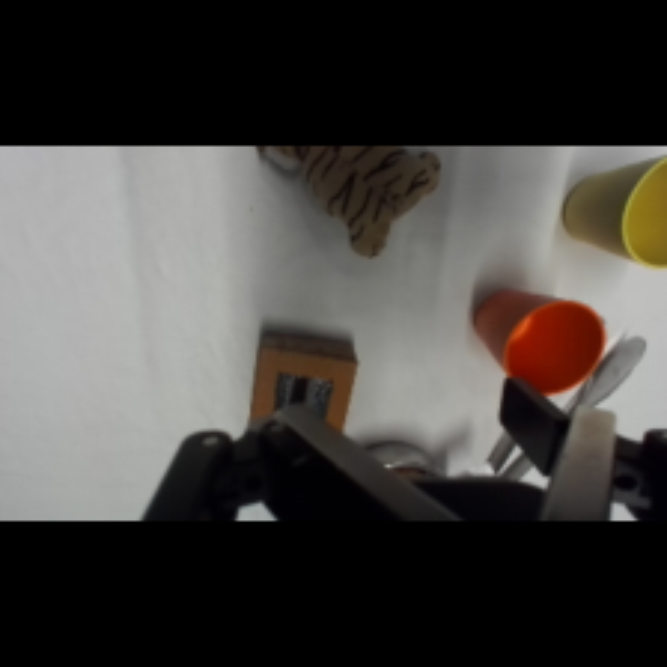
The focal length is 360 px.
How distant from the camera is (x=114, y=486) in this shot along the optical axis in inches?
15.33

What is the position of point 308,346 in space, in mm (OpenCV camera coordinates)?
(-24, 8, 328)

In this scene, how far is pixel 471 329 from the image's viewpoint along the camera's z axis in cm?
35.6

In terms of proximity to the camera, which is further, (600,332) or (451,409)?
(451,409)

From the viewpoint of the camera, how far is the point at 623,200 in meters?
0.252

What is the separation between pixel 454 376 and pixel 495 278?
0.347 ft

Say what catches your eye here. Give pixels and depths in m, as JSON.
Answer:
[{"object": "yellow cup", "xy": [626, 209], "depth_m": 0.250}, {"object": "orange cup", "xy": [543, 340], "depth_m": 0.330}, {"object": "block", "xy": [305, 379], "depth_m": 0.326}]

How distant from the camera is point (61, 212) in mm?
296

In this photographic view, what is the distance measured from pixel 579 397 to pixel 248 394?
34.9cm

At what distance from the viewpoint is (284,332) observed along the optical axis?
343mm

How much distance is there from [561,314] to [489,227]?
0.097 metres

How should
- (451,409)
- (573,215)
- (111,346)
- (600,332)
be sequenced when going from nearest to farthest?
(600,332)
(573,215)
(111,346)
(451,409)

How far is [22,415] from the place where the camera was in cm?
35.4

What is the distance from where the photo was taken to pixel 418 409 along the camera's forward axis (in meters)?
0.383

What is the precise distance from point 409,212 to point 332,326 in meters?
0.123

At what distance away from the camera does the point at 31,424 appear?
35.7cm

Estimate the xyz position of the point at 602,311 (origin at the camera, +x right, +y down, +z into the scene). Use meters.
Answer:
(0.268, -0.027, 0.359)

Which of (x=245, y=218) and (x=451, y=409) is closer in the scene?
(x=245, y=218)
